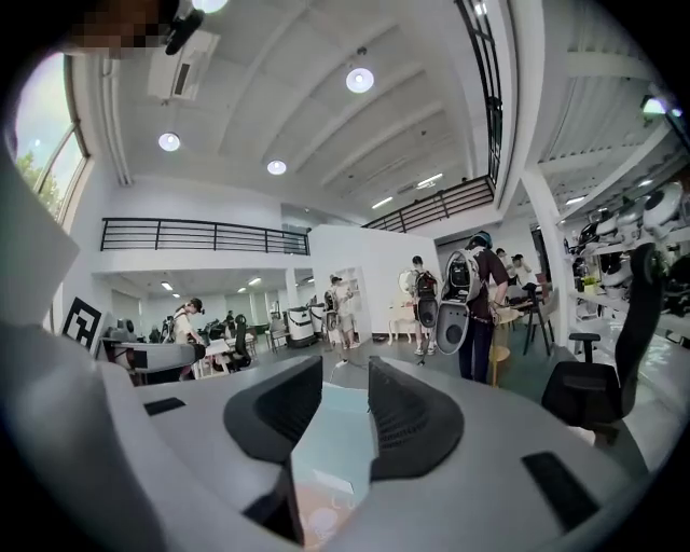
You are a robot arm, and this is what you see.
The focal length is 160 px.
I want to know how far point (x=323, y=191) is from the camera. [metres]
6.7
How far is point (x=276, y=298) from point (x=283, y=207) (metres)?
4.6
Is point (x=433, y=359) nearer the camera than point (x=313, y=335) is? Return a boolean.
True
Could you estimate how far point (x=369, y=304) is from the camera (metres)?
4.1
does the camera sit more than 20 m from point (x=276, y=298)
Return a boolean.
False
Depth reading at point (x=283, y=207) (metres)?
6.2
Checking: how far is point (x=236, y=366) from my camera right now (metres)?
1.9
